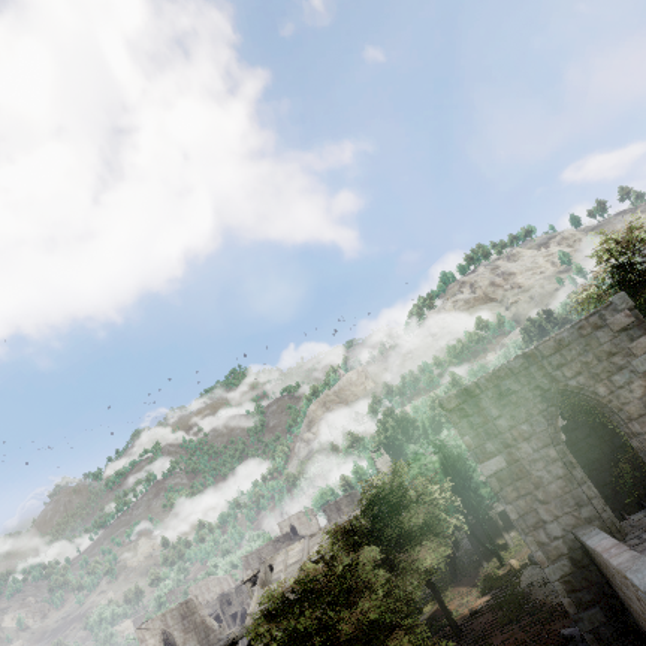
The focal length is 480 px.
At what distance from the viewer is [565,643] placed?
60.8ft

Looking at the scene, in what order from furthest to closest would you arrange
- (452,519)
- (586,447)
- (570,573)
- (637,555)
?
(452,519) → (586,447) → (570,573) → (637,555)

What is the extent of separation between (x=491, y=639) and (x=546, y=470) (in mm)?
12381

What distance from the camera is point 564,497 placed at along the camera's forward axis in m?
12.8

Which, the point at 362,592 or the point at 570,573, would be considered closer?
the point at 570,573

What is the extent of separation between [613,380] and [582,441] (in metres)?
5.77

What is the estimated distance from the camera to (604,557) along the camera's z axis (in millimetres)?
9443

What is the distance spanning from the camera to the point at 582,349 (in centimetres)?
1360

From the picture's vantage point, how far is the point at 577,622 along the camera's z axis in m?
12.1

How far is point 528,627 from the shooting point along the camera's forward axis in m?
20.5

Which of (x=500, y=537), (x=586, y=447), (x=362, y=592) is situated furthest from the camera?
(x=500, y=537)

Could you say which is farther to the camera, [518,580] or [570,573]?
[518,580]

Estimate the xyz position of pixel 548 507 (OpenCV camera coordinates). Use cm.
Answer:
(604, 498, 1288)

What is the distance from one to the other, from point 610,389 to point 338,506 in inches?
2437

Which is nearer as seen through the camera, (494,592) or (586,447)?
(586,447)

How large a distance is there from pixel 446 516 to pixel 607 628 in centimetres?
1212

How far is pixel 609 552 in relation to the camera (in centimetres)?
951

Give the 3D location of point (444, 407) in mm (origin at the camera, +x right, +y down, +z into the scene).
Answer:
(3612, 2528, 14229)

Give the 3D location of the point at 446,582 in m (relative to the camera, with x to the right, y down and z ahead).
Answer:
(9.10, 19.23, 35.44)

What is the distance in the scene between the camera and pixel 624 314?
13.5m

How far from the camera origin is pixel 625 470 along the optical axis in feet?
49.0

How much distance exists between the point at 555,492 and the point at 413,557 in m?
4.94

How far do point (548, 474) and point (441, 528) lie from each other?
36.6 feet
